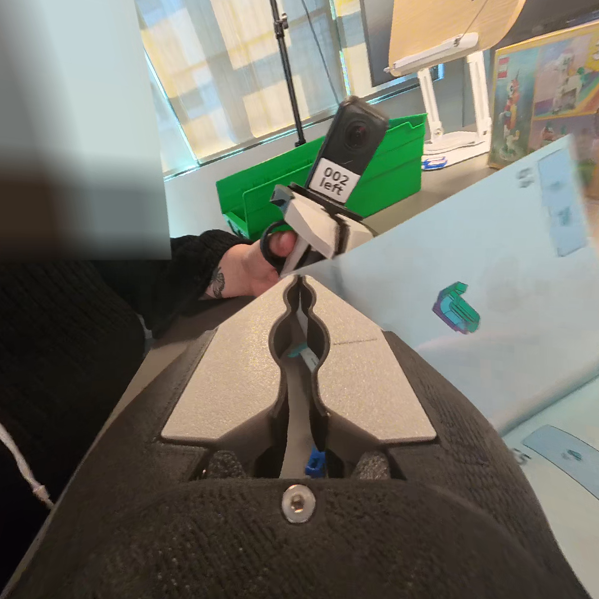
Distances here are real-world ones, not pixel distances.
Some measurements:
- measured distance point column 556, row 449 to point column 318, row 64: 117.0 inches.
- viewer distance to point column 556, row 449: 5.3 inches.
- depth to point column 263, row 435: 2.8 inches.
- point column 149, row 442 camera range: 2.5 inches.
